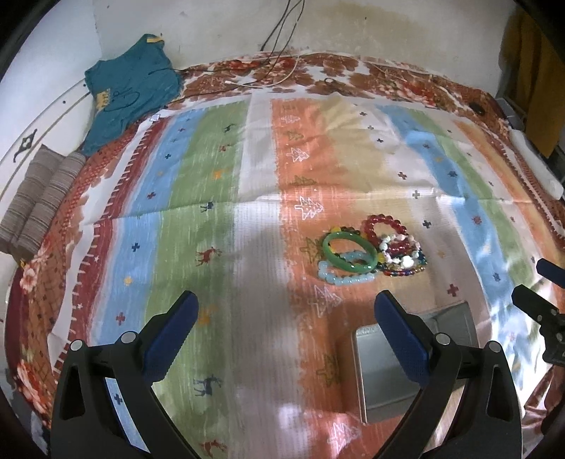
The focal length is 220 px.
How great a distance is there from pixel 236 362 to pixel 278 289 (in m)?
0.10

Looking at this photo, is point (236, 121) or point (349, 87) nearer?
point (236, 121)

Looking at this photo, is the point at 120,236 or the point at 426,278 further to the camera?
the point at 120,236

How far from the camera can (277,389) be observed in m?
0.18

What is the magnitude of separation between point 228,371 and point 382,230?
0.27 m

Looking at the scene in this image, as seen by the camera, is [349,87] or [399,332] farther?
[349,87]

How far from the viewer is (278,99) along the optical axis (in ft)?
1.71

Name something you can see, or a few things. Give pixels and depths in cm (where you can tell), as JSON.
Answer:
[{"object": "red bead bracelet", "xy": [385, 226]}, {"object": "green bangle", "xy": [349, 251]}, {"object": "folded striped fabric", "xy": [39, 205]}, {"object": "pale blue bead bracelet", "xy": [345, 279]}, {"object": "teal garment", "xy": [130, 88], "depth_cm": 50.2}]

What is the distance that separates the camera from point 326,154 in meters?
0.39

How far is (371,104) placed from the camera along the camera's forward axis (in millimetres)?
533

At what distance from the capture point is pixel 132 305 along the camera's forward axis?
22.6cm

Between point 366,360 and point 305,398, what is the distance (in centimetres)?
7.7

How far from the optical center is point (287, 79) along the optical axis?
0.60 m

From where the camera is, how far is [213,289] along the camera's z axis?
0.796 feet

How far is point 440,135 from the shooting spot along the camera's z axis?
1.518ft

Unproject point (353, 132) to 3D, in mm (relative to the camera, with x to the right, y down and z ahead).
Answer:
(150, -223, 431)

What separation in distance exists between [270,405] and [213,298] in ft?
0.45

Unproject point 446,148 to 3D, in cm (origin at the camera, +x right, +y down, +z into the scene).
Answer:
(42.6, -22.6, 42.9)
